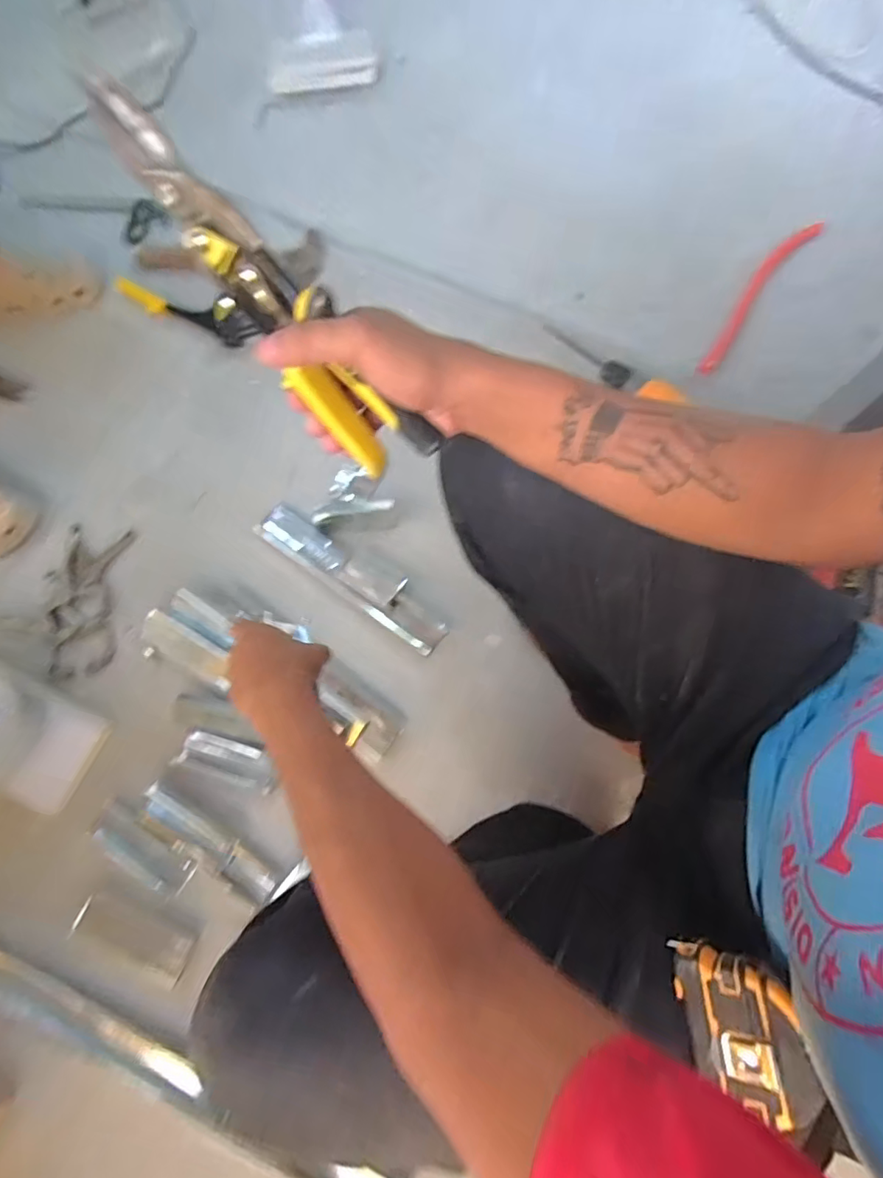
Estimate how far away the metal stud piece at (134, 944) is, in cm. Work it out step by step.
Opposite edges: (83, 904), (189, 962)
Physical span ~ 14.4 cm
Span in pixels = sqrt((189 - 83)**2 + (962 - 904)**2) = 121 px
Focal length ~ 530 px
Distance = focal length * physical span / span in pixels = 530 * 14.4 / 121 = 63.1 cm
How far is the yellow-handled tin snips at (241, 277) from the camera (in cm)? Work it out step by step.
Opposite edges: (84, 89), (441, 444)
Physical span ~ 29.1 cm
Span in pixels = sqrt((441 - 84)**2 + (444 - 89)**2) = 503 px
Distance = focal length * physical span / span in pixels = 530 * 29.1 / 503 = 30.7 cm
